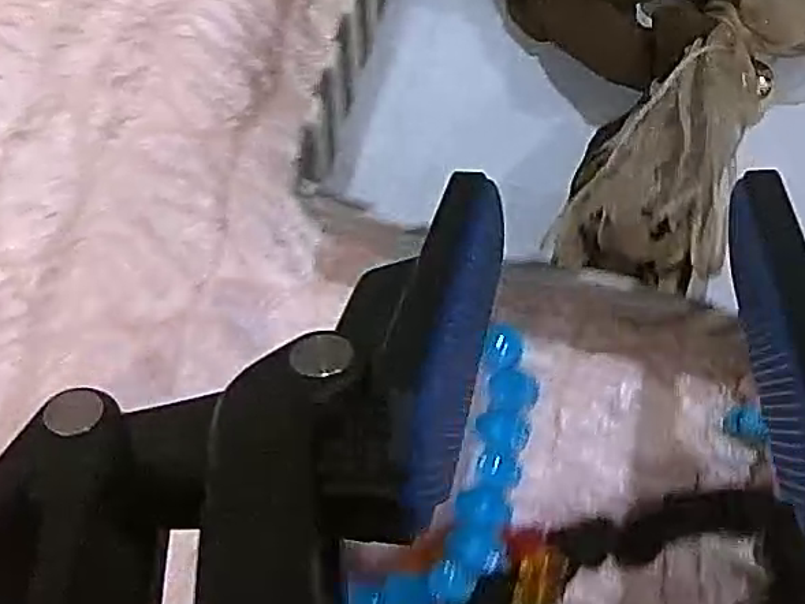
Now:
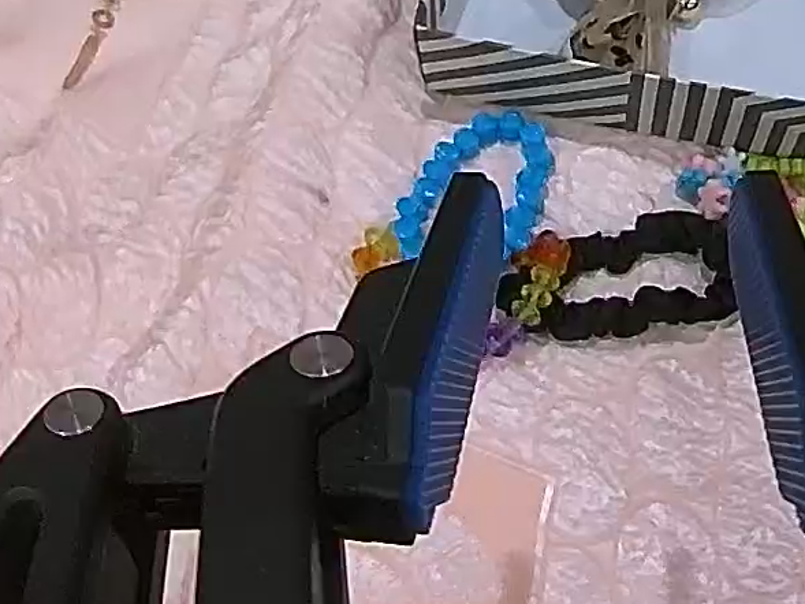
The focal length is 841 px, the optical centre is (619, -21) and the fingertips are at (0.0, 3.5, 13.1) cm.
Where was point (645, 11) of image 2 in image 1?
[708, 155]
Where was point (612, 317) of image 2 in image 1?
out of view
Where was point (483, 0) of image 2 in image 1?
[420, 54]
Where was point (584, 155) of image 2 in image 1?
[582, 372]
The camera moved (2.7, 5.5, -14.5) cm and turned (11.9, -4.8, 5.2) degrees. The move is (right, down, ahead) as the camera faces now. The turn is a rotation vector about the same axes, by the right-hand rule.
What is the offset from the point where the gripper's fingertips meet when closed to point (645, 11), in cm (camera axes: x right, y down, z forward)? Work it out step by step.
Match in image 1: (708, 155)
Lens distortion: small
Corrected for the turn = (708, 155) rotated by (-11.9, 4.8, -5.2) degrees = (814, 339)
Shift in y = 339 - 11 = 328 px
Pixels from centre = 339 - (-21) = 360 px
Depth = (focal length * move down - pixels from centre * move ahead) / shift = (841 * 5.5 - 360 * (-14.5)) / 328 = (4625.5 - (-5220)) / 328 = 9845.5 / 328 = 30.0 cm
Right of the camera = (x - centre x) * depth / focal length = (645 - 619) * 30.0 / 841 = 0.9 cm
Down from the camera = (y - centre y) * depth / focal length = (11 - (-21)) * 30.0 / 841 = 1.1 cm
Offset = (right, down, depth) - fingertips = (0.9, 1.1, 30.0) - (0.0, 3.5, 13.1) = (0.9, -2.4, 16.9) cm
If I closed now, would that point be between the fingertips? no
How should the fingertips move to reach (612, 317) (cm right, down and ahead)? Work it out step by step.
Match in image 1: out of view, so can't triangulate
Depth ~ 24.0 cm
Right of the camera ~ -0.2 cm
Down from the camera ~ 10.2 cm
Offset = (right, down, depth) - fingertips = (-0.2, 10.2, 24.0) - (0.0, 3.5, 13.1) = (-0.2, 6.7, 10.9) cm
If I closed now, would that point be between the fingertips? no
